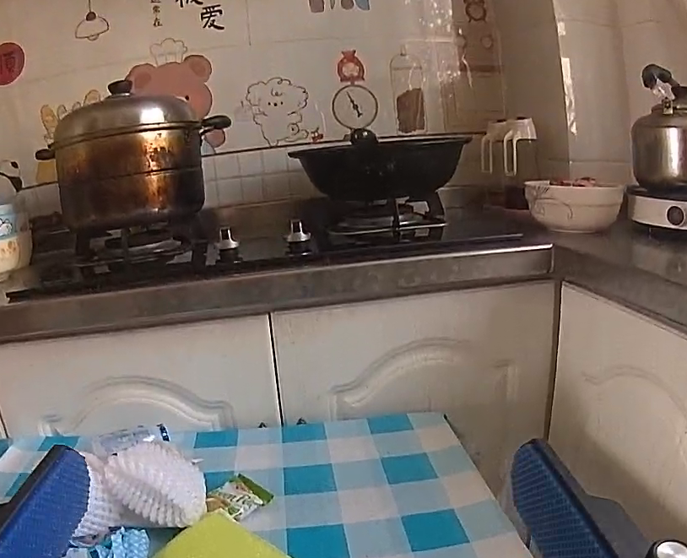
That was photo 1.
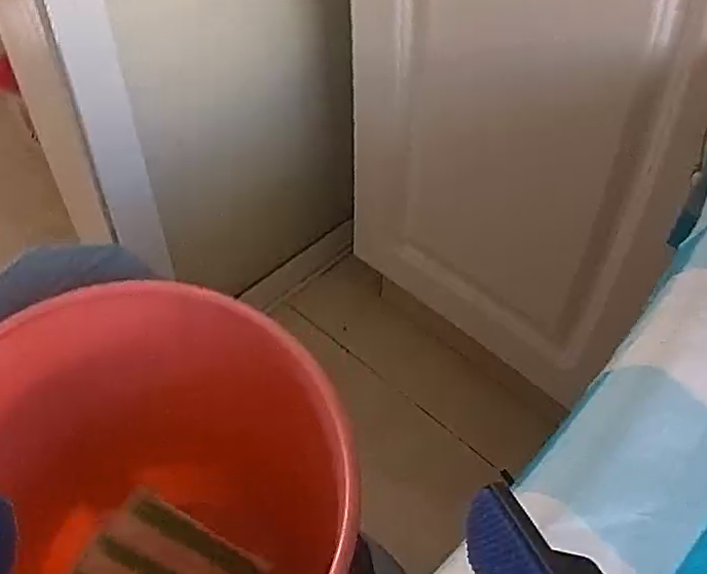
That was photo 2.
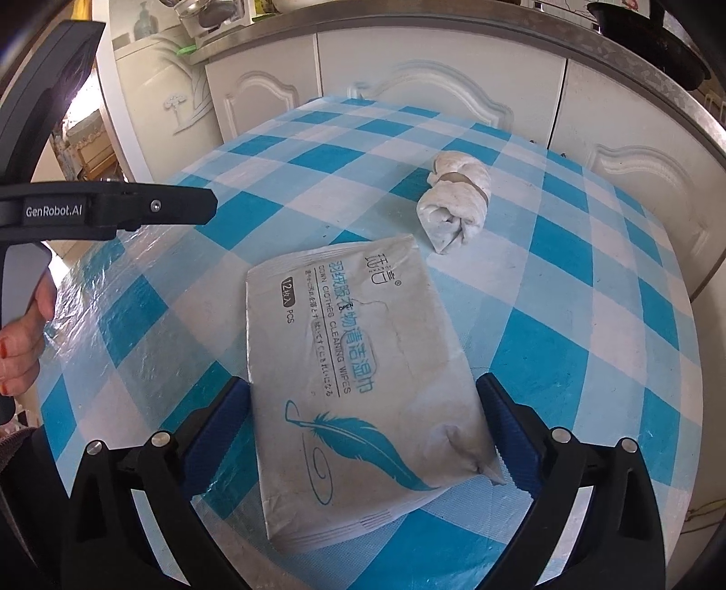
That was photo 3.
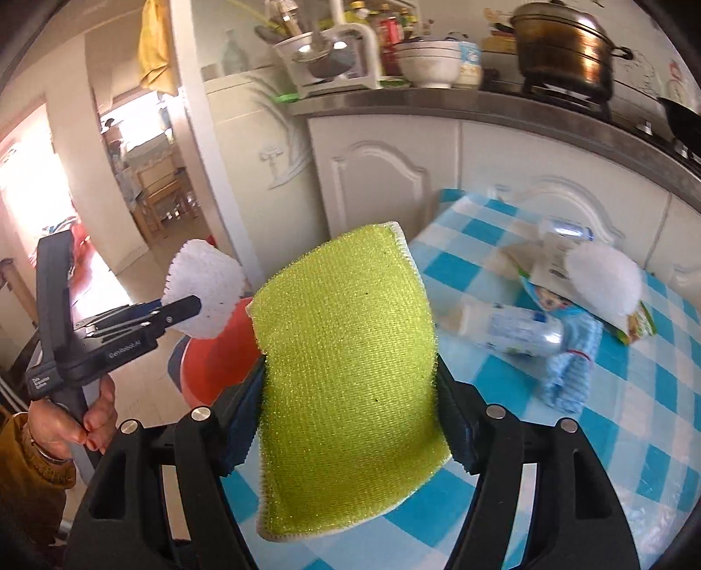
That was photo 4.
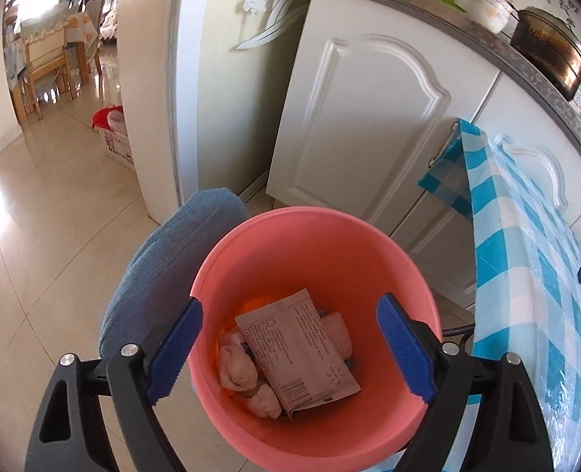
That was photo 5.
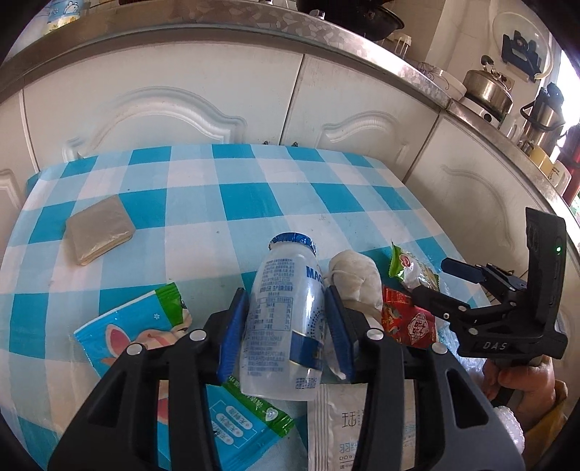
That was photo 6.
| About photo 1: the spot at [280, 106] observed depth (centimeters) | 109.8 |
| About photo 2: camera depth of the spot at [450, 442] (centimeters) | 78.8 |
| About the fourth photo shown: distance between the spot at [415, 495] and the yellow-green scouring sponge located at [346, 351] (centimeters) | 14.2 |
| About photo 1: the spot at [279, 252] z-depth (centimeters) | 70.4 |
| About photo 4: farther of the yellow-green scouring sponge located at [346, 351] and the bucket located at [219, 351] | bucket |
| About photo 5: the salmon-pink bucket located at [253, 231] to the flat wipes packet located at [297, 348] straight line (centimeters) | 15.1 |
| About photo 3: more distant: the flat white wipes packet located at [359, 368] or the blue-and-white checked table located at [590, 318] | blue-and-white checked table |
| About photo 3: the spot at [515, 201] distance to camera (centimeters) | 20.2 |
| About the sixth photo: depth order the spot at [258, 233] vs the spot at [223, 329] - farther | spot at [258, 233] |
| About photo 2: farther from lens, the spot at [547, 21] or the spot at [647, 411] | spot at [547, 21] |
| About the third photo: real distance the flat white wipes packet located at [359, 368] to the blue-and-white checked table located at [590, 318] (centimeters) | 14.7 |
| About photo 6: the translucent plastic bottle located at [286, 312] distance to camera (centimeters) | 8.9 |
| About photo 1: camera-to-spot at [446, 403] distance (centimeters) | 72.3 |
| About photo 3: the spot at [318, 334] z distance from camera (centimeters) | 11.7 |
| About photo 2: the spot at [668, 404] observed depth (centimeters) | 16.4 |
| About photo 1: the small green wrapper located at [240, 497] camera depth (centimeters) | 48.1 |
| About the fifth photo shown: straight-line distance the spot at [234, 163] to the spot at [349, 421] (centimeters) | 67.0 |
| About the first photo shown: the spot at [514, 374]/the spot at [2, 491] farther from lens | spot at [514, 374] |
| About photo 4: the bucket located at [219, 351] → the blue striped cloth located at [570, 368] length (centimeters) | 50.6 |
